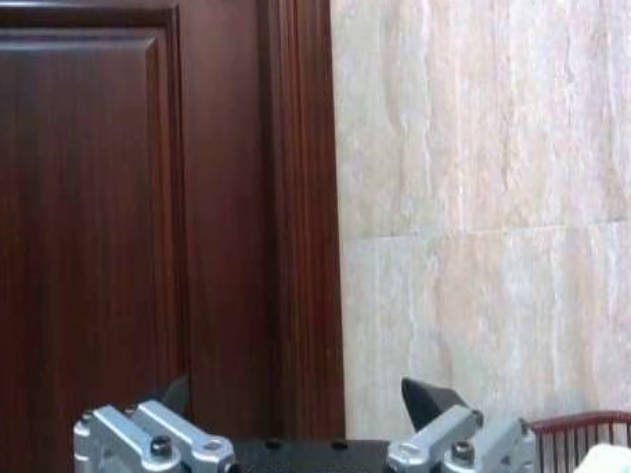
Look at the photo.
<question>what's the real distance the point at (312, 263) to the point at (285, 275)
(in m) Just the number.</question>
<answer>0.038</answer>
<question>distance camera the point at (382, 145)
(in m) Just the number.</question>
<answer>0.589</answer>
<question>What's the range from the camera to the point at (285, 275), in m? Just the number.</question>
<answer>0.563</answer>
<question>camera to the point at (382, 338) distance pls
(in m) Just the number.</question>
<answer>0.583</answer>
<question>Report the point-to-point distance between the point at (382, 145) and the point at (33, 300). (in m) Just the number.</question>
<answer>0.487</answer>
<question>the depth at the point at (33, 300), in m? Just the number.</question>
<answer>0.572</answer>
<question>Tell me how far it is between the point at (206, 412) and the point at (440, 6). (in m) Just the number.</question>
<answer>0.524</answer>
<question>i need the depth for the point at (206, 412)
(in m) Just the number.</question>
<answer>0.630</answer>
